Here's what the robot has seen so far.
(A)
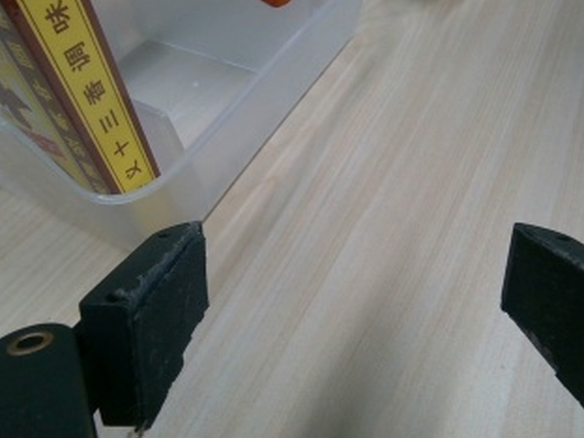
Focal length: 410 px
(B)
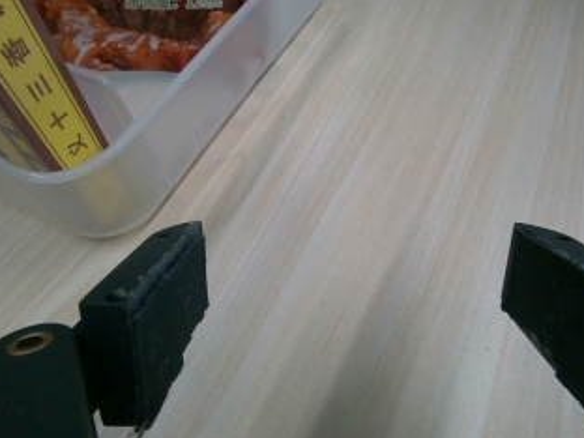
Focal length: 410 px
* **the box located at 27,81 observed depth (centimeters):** 12
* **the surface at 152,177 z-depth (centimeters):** 16
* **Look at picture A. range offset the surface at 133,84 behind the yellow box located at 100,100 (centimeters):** 12
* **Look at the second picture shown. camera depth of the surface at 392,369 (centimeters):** 14
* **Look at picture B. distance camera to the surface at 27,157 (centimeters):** 14
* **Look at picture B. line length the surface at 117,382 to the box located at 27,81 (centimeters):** 10
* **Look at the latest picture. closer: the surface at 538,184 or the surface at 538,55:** surface at 538,184
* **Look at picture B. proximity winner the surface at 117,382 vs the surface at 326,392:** surface at 117,382
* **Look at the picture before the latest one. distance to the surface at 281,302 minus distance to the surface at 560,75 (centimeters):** -7
